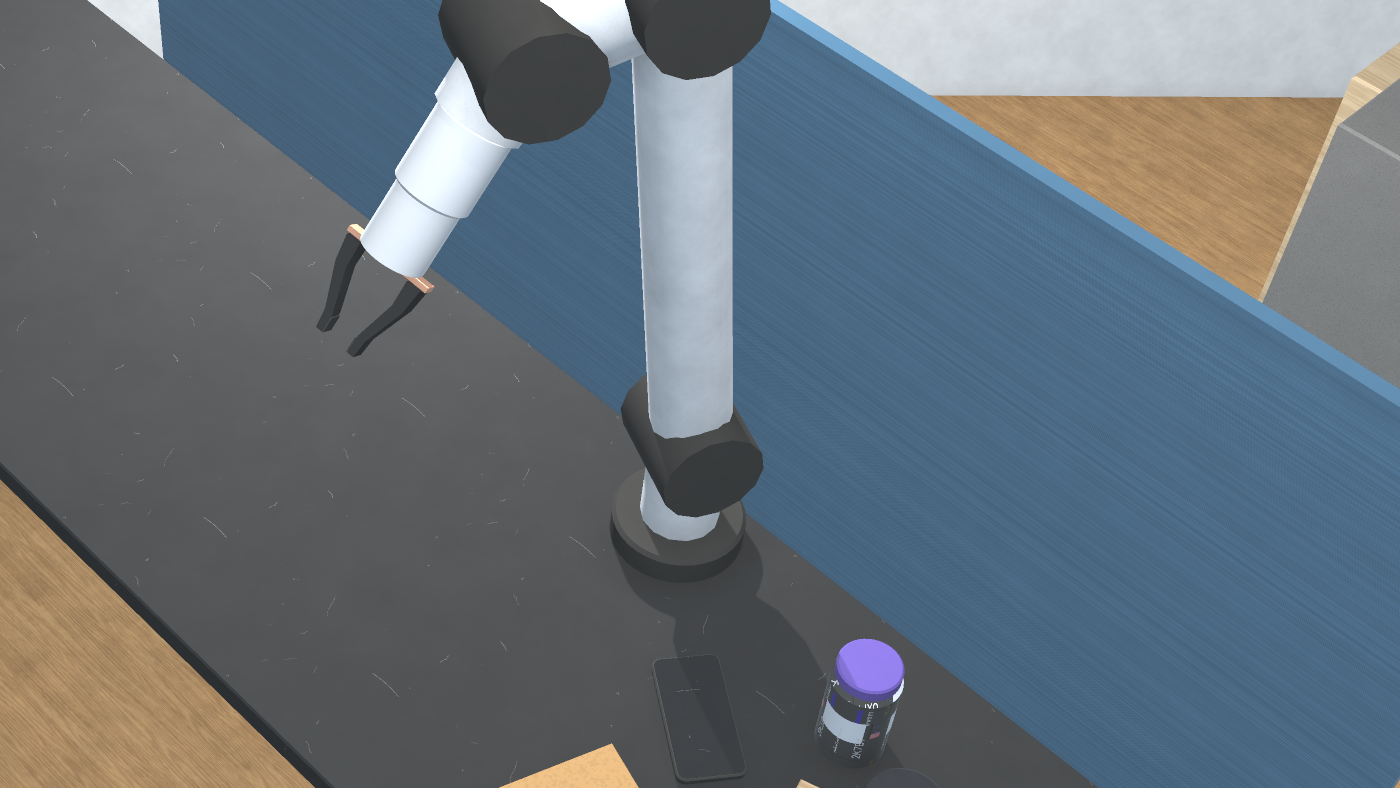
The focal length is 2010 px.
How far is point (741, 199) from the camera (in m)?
2.173
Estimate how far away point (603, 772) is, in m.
1.832
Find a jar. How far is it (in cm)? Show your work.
Position in the image: (859, 703)
Endpoints: (824, 693), (894, 713)
Size in the image = sqrt((894 - 824)^2 + (713 - 693)^2) = 73 px
Real size ≈ 6.6 cm
Depth = focal length * real size / size in the image = 2010 * 6.6 / 73 = 181.7 cm
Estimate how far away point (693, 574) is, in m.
2.030
